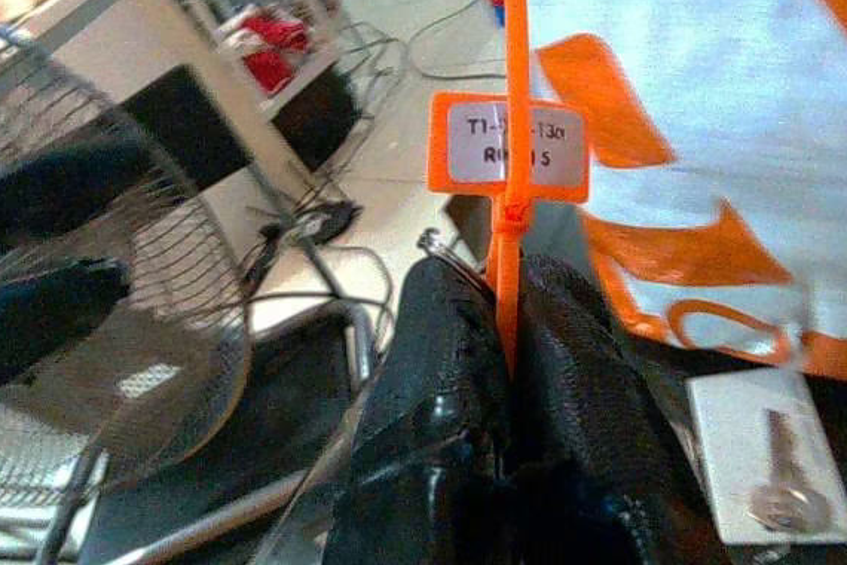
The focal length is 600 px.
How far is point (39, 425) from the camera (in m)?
0.544
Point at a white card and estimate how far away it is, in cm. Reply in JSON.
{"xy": [731, 403], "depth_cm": 28.4}
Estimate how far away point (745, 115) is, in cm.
17.8
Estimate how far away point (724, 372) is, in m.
0.298
